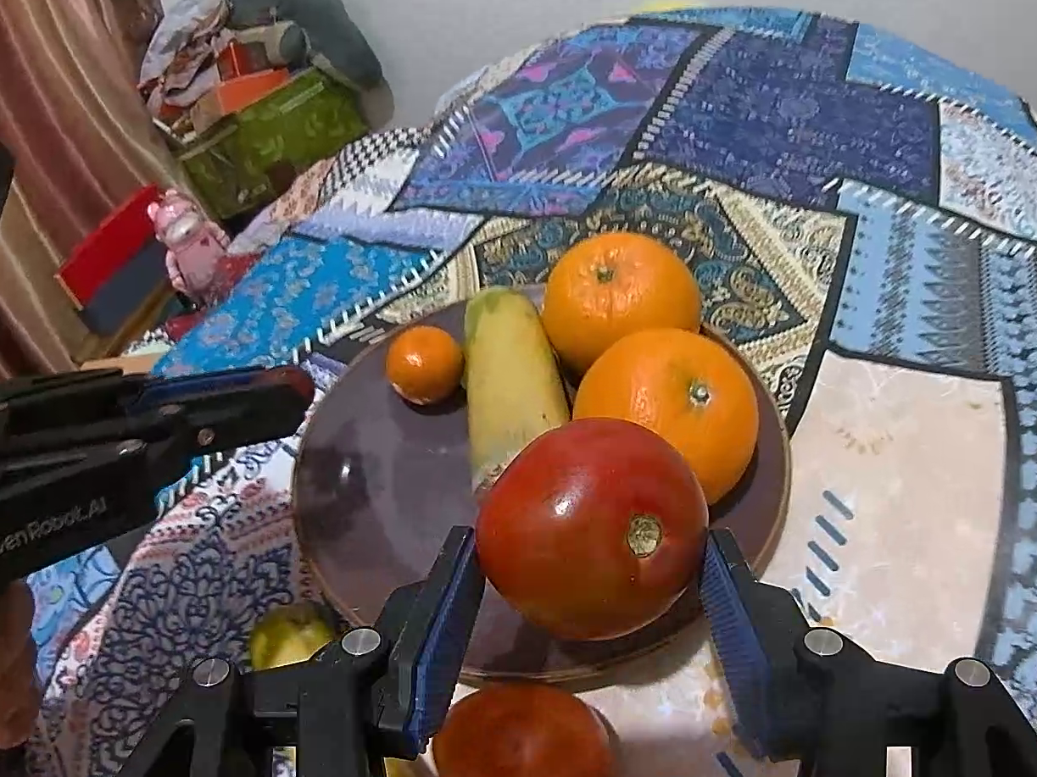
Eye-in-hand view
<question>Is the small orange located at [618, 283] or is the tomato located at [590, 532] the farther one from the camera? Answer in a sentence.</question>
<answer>Out of the small orange located at [618, 283] and the tomato located at [590, 532], the one further from the camera is the small orange.</answer>
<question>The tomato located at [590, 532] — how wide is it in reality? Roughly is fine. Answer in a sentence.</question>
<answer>The true width of the tomato located at [590, 532] is 4 centimeters.</answer>
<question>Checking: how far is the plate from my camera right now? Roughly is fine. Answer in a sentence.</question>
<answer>Looking through the camera, the plate is about 21 centimeters away.</answer>
